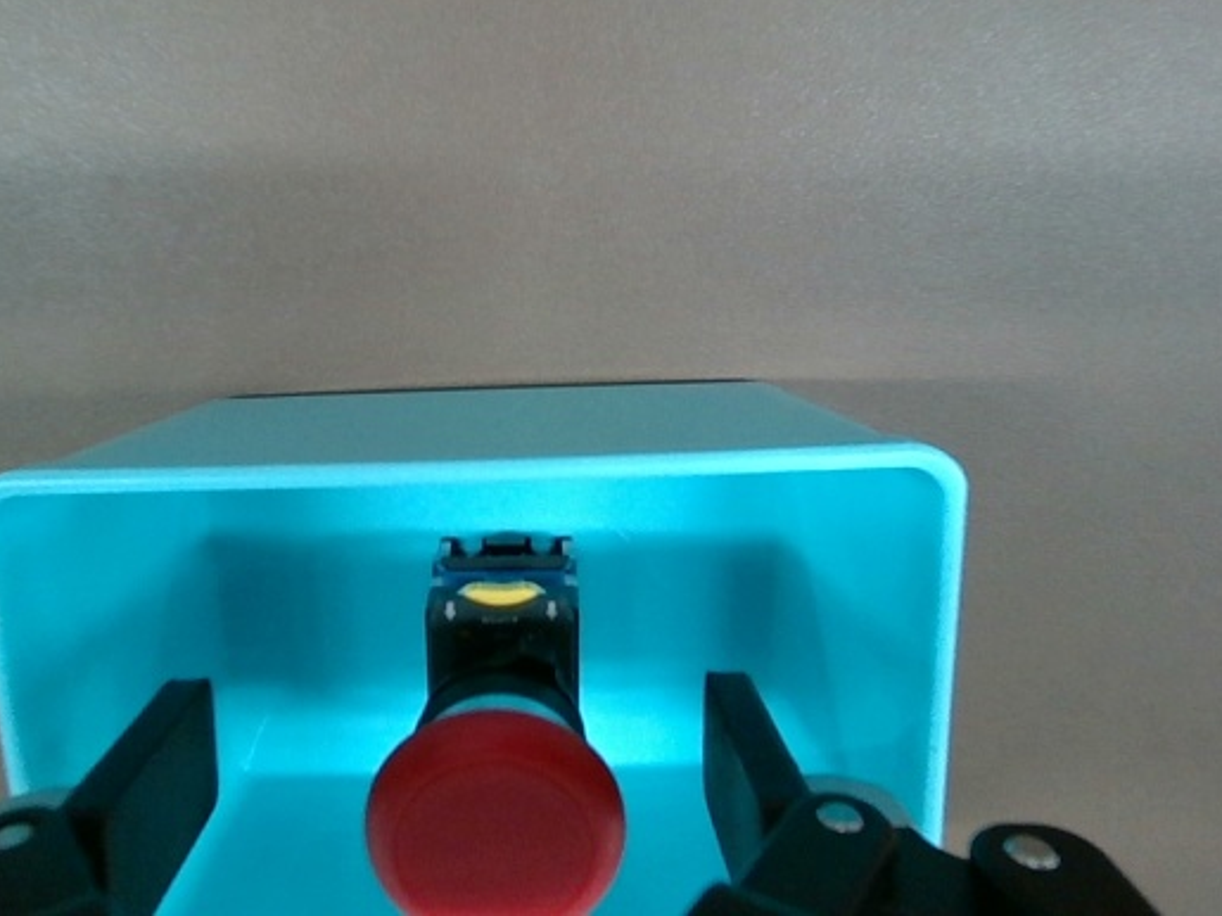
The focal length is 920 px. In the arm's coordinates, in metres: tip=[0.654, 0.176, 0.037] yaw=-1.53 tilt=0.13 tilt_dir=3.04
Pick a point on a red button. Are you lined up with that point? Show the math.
Red button: pixel (494, 824)
Spot straight below the gripper: (462, 704)
Offset right in the picture ~ 0.007 m
Offset up in the picture ~ 0.004 m
Picture right, in the arm's axes = (cos(yaw), sin(yaw)) = (cos(-1.53), sin(-1.53)) = (0.041, -0.999)
Picture up, in the arm's axes = (-sin(yaw), cos(yaw)) = (0.999, 0.041)
Move = offset right * picture right + offset up * picture up = 0.007 * (0.041, -0.999) + 0.004 * (0.999, 0.041) = (0.004, -0.007) m
Target = tip + move = (0.654, 0.176) + (0.004, -0.007) = (0.658, 0.169) m
Distance to move = sqrt(0.004**2 + (-0.007)**2) = 0.008 m
Lined up (within 0.02 m)? 0.008 < 0.02, so yes
